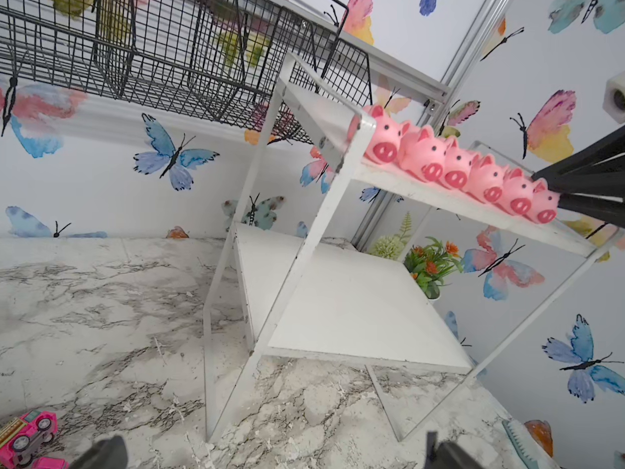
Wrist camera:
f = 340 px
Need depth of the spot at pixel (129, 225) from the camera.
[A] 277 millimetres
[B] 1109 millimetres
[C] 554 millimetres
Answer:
[C] 554 millimetres
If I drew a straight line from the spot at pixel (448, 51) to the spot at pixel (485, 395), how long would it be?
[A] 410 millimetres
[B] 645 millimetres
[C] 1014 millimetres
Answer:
[B] 645 millimetres
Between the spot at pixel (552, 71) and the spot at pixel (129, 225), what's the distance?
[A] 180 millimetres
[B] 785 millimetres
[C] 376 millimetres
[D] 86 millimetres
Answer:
[B] 785 millimetres
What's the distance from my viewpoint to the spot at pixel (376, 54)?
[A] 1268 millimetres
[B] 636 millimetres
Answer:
[B] 636 millimetres
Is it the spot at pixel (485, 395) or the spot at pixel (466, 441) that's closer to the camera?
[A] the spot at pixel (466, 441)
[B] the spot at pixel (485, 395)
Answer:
[A] the spot at pixel (466, 441)
